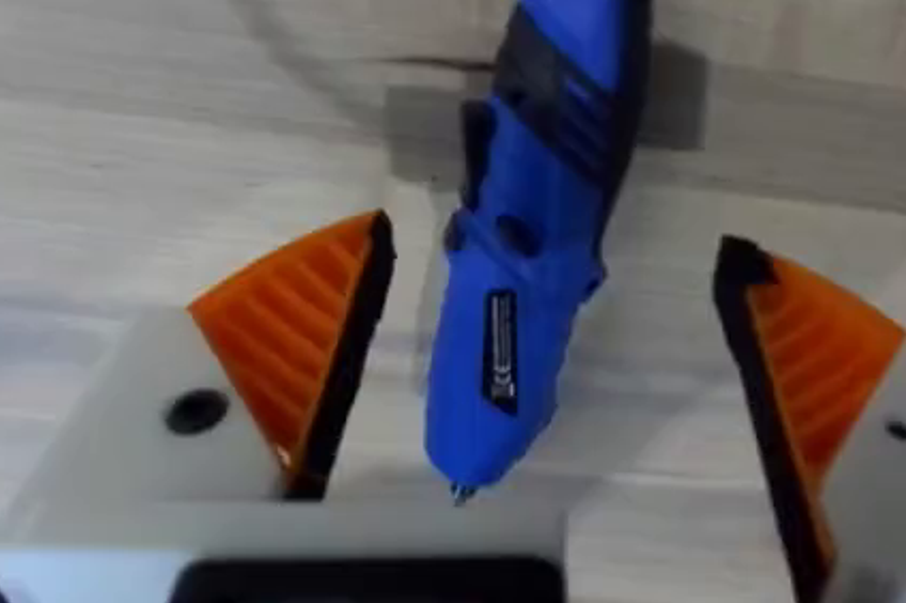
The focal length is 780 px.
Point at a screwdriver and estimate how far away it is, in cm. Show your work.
Pixel: (539, 225)
Endpoints: (462, 194), (606, 227)
Size in pixels = sqrt((606 - 462)^2 + (227 - 194)^2) = 148 px
Real size: about 4.7 cm
Depth = focal length * real size / size in pixels = 780 * 4.7 / 148 = 24.8 cm
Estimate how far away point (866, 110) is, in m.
0.27
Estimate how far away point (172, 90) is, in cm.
26.4
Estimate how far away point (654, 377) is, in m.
0.32
